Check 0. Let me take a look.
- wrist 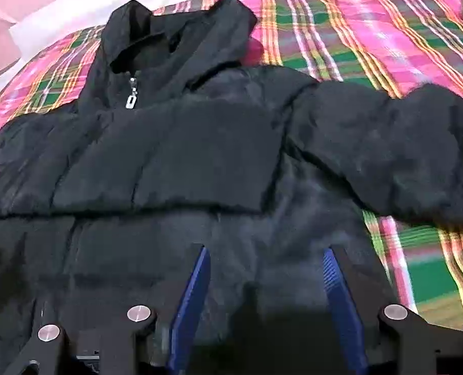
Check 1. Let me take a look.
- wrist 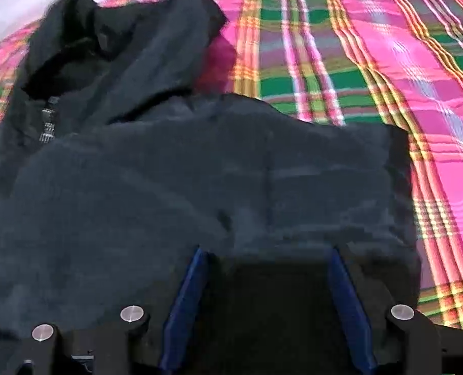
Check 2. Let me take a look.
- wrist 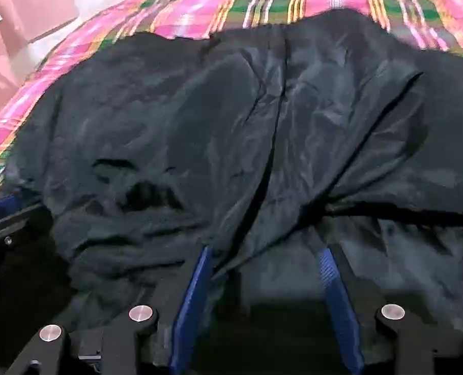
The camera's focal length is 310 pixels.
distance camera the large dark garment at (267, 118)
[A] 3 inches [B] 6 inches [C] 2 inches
B
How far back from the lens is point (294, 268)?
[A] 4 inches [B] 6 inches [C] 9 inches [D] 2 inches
B
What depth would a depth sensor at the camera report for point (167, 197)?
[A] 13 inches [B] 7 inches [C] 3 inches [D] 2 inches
B
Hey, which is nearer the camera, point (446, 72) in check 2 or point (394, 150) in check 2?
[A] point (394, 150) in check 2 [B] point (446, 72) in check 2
A
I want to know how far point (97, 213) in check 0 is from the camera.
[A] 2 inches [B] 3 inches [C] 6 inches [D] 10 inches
D
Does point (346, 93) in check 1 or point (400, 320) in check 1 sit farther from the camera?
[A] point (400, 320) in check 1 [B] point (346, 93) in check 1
B
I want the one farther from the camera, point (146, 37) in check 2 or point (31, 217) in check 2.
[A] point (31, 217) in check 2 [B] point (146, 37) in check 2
B
